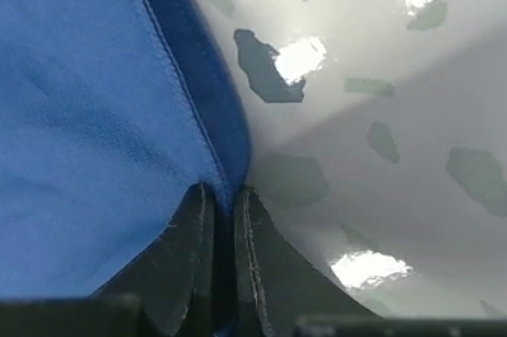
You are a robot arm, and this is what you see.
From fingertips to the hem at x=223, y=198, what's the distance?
1.0 centimetres

